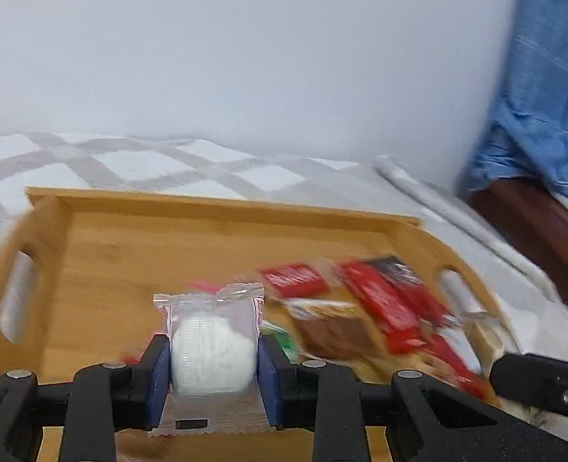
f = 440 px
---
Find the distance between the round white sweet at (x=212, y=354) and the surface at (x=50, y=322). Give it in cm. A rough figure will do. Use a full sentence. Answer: The actual distance between the round white sweet at (x=212, y=354) and the surface at (x=50, y=322) is close to 16 centimetres.
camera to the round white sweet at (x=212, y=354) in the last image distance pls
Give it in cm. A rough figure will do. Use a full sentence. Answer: By my estimate, the round white sweet at (x=212, y=354) in the last image is 14 centimetres from the camera.
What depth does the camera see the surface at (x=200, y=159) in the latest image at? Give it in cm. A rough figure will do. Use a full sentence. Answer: The surface at (x=200, y=159) in the latest image appears at a camera distance of 53 centimetres.
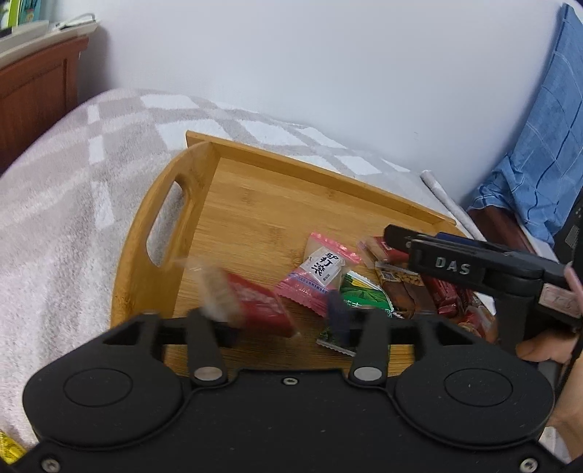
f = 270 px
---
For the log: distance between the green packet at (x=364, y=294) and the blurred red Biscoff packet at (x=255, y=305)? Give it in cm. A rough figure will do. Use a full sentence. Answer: The Euclidean distance from the green packet at (x=364, y=294) to the blurred red Biscoff packet at (x=255, y=305) measures 10 centimetres.
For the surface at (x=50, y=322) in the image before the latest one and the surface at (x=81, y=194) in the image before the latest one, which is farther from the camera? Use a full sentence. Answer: Between the surface at (x=50, y=322) in the image before the latest one and the surface at (x=81, y=194) in the image before the latest one, the greater distance from the camera belongs to the surface at (x=81, y=194) in the image before the latest one.
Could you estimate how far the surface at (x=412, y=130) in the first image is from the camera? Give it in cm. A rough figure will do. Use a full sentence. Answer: The camera sees the surface at (x=412, y=130) in the first image at a depth of 70 centimetres.
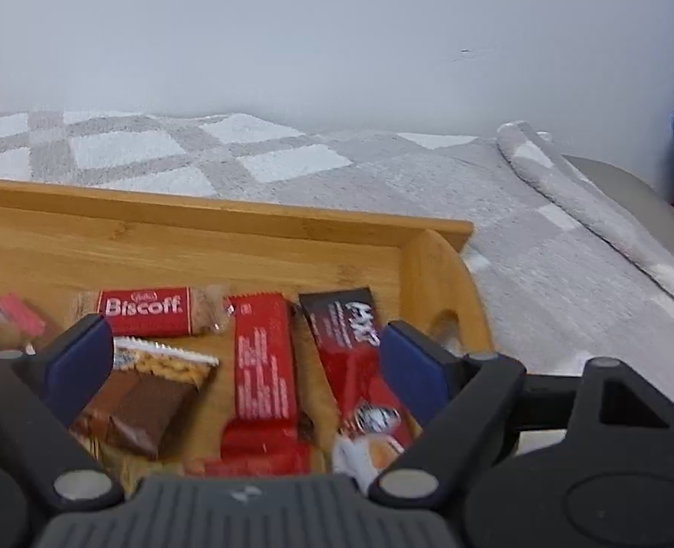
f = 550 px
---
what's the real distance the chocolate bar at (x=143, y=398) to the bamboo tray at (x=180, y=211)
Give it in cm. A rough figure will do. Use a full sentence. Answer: The bamboo tray at (x=180, y=211) lies at a distance from the chocolate bar at (x=143, y=398) of about 15 centimetres.
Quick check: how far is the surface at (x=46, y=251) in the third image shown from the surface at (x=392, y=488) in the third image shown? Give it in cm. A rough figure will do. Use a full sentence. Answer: The 3D distance between the surface at (x=46, y=251) in the third image shown and the surface at (x=392, y=488) in the third image shown comes to 31 centimetres.
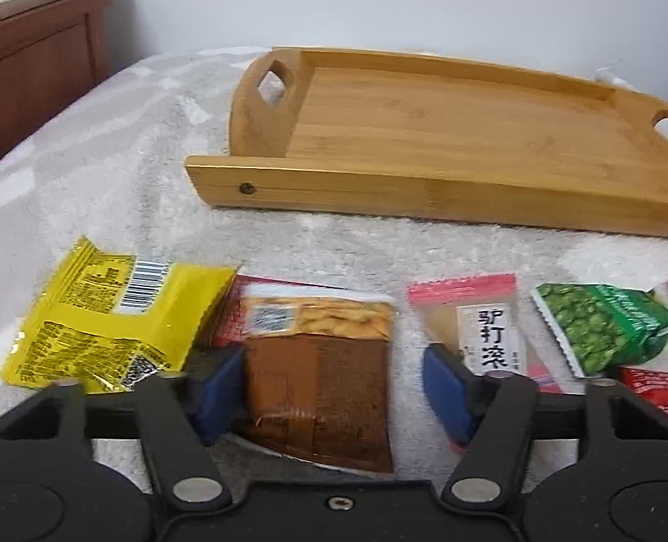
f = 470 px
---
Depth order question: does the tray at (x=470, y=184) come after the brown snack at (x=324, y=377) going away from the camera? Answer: Yes
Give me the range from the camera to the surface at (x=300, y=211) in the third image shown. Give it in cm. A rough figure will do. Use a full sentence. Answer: The distance from the camera to the surface at (x=300, y=211) in the third image shown is 33 centimetres.
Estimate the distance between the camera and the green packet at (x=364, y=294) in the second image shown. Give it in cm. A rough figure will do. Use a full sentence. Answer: Measured from the camera, the green packet at (x=364, y=294) in the second image shown is 19 centimetres away.
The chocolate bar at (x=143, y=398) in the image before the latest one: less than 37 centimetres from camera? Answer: Yes
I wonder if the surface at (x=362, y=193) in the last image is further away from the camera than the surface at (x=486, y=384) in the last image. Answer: Yes
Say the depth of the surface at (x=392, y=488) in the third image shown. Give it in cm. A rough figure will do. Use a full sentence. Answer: Seen from the camera, the surface at (x=392, y=488) in the third image shown lies at a depth of 6 centimetres.
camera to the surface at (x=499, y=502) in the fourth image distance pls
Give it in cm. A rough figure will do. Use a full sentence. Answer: The photo places the surface at (x=499, y=502) in the fourth image at a depth of 6 centimetres.
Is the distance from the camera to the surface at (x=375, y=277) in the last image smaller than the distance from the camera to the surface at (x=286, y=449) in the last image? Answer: No
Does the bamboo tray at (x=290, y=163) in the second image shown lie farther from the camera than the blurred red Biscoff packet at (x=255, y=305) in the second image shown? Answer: Yes
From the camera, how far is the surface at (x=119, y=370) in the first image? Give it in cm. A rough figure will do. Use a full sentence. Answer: The distance between the camera and the surface at (x=119, y=370) in the first image comes out to 10 centimetres.
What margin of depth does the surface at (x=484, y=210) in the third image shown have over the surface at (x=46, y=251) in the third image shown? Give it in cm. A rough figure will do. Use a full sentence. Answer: The difference in camera distance, the surface at (x=484, y=210) in the third image shown minus the surface at (x=46, y=251) in the third image shown, is 10 centimetres.
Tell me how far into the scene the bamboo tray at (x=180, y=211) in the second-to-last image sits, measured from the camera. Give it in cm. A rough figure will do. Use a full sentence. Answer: Looking through the camera, the bamboo tray at (x=180, y=211) in the second-to-last image is about 33 centimetres away.
